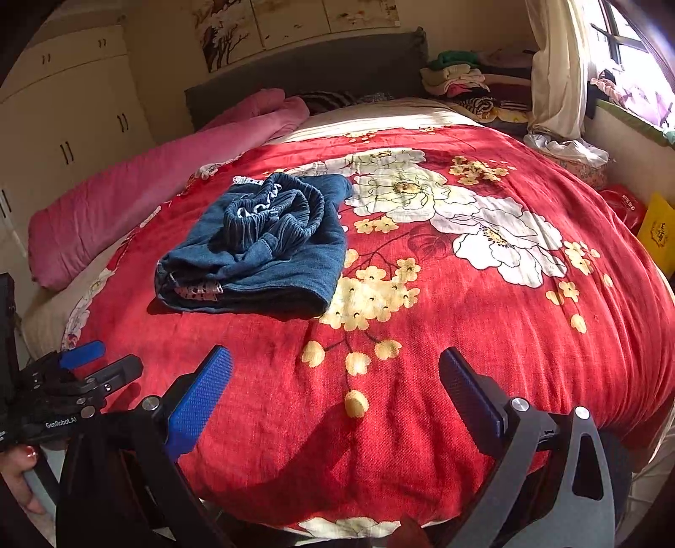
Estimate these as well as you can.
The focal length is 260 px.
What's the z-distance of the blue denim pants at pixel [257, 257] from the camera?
208 mm
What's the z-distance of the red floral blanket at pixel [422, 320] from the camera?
172 mm
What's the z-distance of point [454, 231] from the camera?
231 mm
